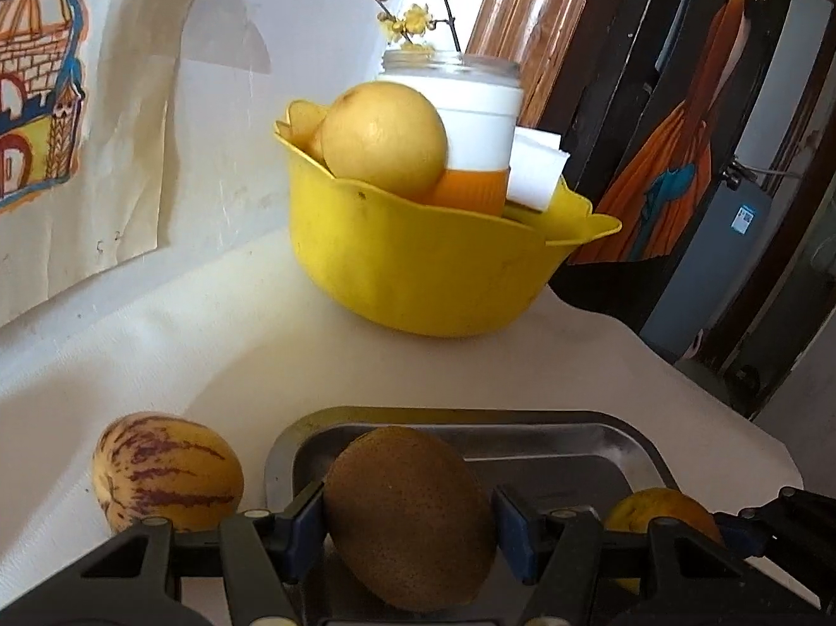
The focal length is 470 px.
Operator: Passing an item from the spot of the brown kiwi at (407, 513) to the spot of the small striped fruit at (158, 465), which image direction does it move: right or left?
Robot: left
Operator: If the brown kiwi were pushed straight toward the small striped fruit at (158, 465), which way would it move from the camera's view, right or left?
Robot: left
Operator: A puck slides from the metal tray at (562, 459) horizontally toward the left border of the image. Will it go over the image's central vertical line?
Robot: yes
